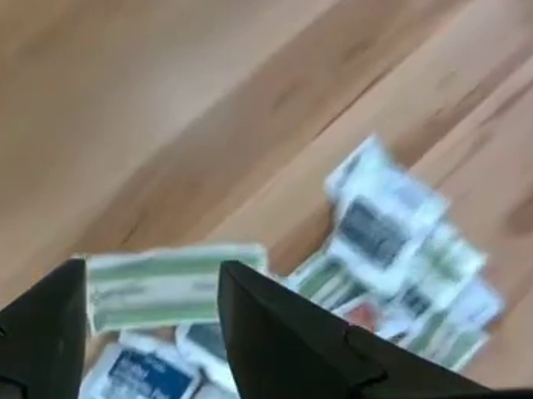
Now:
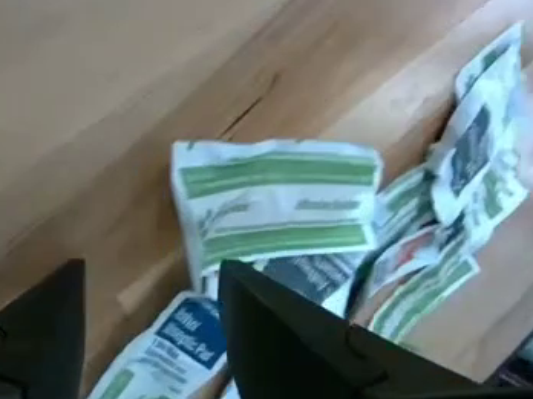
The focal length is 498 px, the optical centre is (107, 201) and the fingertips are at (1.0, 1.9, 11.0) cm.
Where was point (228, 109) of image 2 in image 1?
[117, 234]
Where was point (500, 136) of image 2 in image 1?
[410, 217]
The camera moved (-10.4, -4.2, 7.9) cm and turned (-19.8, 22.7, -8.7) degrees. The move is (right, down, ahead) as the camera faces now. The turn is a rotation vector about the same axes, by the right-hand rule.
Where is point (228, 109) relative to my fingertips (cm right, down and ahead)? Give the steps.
Match in image 1: (117, 234)
Lens distortion: small
Corrected for the turn = (117, 234) rotated by (19.8, -22.7, 8.7) degrees = (-86, 37)
Parallax in x = -86 - 228 = -314 px
Pixels from centre = -86 - 107 = -193 px
Depth = (focal length * move right - pixels from centre * move ahead) / parallax = (498 * (-10.4) - (-193) * 7.9) / (-314) = (-5179.2 - (-1524.7)) / (-314) = -3654.5 / (-314) = 11.6 cm
Right of the camera = (x - centre x) * depth / focal length = (228 - 107) * 11.6 / 498 = 2.8 cm
Down from the camera = (y - centre y) * depth / focal length = (109 - 201) * 11.6 / 498 = -2.1 cm
From the fingertips = (right, down, depth) - fingertips = (2.8, -2.1, 11.6) - (1.0, 1.9, 11.0) = (1.8, -4.0, 0.6) cm
Between the fingers? no
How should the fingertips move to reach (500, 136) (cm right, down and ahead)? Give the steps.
Match in image 1: (410, 217)
Lens distortion: small
Corrected for the turn = (410, 217) rotated by (19.8, -22.7, 8.7) degrees = (195, 76)
Parallax in x = 195 - 500 = -305 px
Pixels from centre = 195 - 107 = 88 px
Depth = (focal length * move right - pixels from centre * move ahead) / parallax = (498 * (-10.4) - 88 * 7.9) / (-305) = (-5179.2 - 695.2) / (-305) = -5874.4 / (-305) = 19.3 cm
Right of the camera: about 15.4 cm
Down from the camera: about -2.5 cm
From the fingertips = (right, down, depth) - fingertips = (15.4, -2.5, 19.3) - (1.0, 1.9, 11.0) = (14.4, -4.4, 8.3) cm
Between the fingers? no
